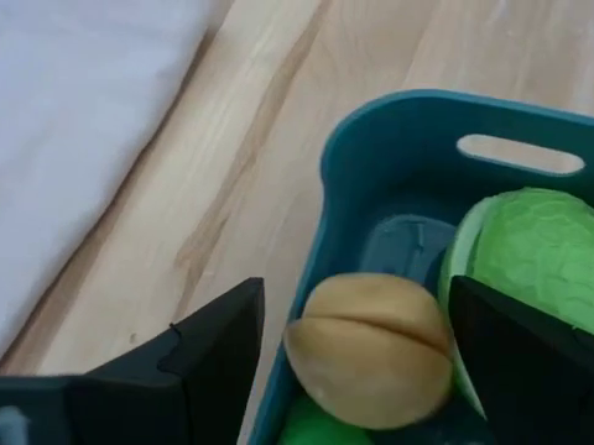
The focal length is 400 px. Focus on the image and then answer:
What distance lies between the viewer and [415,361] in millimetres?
93

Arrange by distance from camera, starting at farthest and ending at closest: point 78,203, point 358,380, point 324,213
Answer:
point 78,203, point 324,213, point 358,380

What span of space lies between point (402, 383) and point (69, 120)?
174mm

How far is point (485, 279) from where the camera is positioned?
103 mm

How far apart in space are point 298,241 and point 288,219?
0.033 feet

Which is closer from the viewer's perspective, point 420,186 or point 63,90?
point 420,186

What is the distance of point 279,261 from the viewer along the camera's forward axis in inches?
6.25

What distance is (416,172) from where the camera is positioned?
0.132m

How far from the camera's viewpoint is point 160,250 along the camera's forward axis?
16.9 centimetres

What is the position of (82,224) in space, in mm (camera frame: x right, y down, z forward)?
(-89, 1, 171)

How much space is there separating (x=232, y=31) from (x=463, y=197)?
5.25 inches

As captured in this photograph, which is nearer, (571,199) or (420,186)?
(571,199)

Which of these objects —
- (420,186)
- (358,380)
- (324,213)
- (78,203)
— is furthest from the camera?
(78,203)

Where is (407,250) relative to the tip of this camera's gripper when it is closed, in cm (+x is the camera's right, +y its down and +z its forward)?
(2.5, -0.9, 3.7)

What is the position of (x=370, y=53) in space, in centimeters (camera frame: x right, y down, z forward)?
(3.3, -7.5, 17.6)

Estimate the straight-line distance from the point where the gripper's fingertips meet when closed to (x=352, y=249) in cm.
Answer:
3.7

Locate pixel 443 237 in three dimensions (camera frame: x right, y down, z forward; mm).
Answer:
(54, 6, 144)

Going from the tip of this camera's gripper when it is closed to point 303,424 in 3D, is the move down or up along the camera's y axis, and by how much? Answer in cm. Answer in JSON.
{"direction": "down", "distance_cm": 3.5}

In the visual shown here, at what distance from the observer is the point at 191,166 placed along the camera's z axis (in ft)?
0.581

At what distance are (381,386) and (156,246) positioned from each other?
0.115 metres

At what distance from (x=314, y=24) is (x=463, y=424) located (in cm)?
17.5

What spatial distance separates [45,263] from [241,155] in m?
0.091

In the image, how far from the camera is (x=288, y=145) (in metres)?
0.171

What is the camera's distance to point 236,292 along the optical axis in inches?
3.65

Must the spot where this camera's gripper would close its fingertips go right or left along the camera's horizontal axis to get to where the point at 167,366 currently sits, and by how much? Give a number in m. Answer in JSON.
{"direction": "left", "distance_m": 0.035}

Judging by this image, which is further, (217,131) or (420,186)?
(217,131)

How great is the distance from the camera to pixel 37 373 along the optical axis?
0.165 metres
